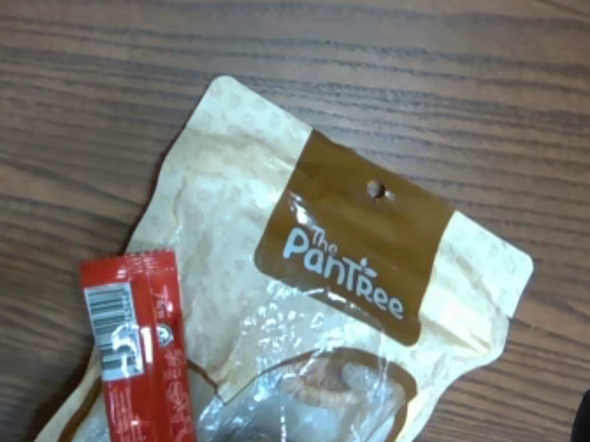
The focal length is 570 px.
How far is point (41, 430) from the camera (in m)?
0.22
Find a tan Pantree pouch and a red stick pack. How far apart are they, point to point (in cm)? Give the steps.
Tan Pantree pouch: at (353, 288), depth ≈ 20.7 cm
Red stick pack: at (130, 283), depth ≈ 19.9 cm
Difference in the image plane ≈ 7.9 cm
Depth difference = 20.7 − 19.9 = 0.8 cm
Total distance = √(difference in the image plane² + depth difference²) = √(7.9² + 0.8²) = 7.9 cm
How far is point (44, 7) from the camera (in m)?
0.21
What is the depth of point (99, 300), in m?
0.20
